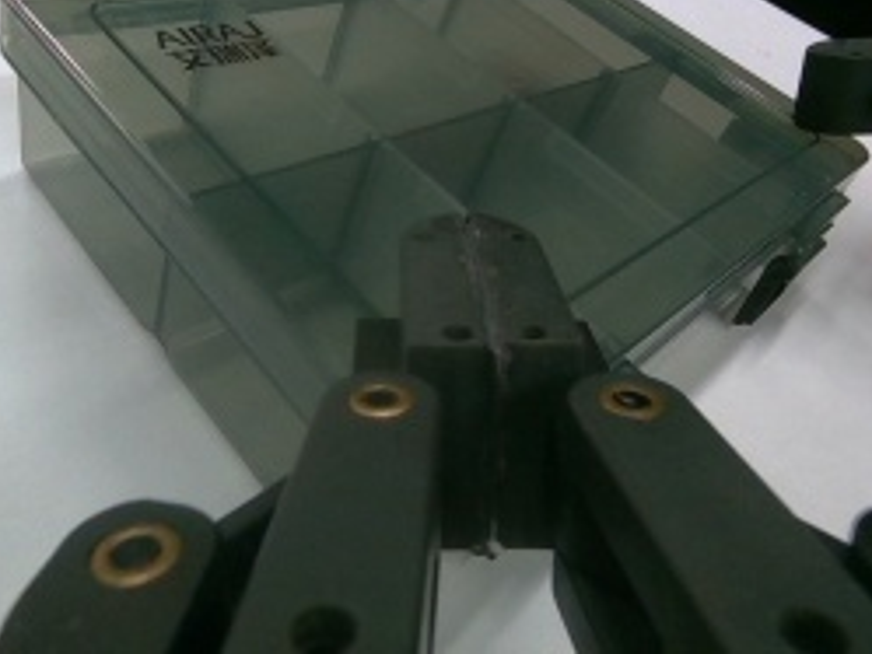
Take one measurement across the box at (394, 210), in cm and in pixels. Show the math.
True size ≈ 19.7 cm
Opposite edges: (73, 232), (845, 180)
Size in the image = √((845 - 73)² + (232 - 180)²) = 774 px
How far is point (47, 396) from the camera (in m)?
0.14
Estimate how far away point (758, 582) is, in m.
0.05
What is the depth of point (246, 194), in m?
0.14
